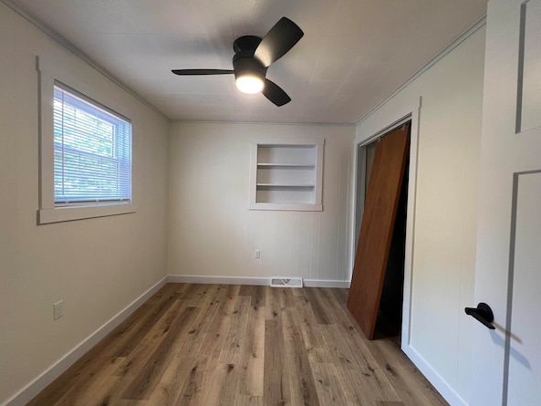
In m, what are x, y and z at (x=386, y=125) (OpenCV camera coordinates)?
(1.20, -0.81, 2.49)

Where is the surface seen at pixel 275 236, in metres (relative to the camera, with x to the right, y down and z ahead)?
(0.06, 0.49, 3.49)

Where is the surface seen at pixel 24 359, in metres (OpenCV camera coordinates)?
(-1.51, 0.96, 1.42)

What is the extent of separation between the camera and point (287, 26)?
46.9 inches

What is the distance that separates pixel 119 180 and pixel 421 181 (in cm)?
277

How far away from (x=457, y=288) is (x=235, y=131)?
9.76 feet

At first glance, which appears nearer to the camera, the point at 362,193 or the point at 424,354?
the point at 424,354

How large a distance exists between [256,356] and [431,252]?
1.59 metres

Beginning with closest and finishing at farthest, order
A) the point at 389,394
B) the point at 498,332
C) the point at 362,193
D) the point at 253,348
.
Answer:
the point at 498,332, the point at 389,394, the point at 253,348, the point at 362,193

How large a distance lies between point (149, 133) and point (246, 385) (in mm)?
2771

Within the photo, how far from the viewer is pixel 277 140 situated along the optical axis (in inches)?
134

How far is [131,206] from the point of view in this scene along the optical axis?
2500 millimetres

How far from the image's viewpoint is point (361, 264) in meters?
2.77

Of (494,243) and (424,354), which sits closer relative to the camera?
(494,243)

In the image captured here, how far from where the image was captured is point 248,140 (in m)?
3.42

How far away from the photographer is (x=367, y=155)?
11.2ft

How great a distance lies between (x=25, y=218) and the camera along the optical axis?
4.56 feet

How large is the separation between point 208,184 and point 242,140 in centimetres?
81

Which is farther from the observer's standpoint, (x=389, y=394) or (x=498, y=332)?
(x=389, y=394)

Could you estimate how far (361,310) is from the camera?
2.54 m

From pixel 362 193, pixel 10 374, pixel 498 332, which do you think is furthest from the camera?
pixel 362 193

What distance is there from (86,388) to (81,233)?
3.54 feet

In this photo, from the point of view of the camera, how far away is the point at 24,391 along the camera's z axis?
1.42 m
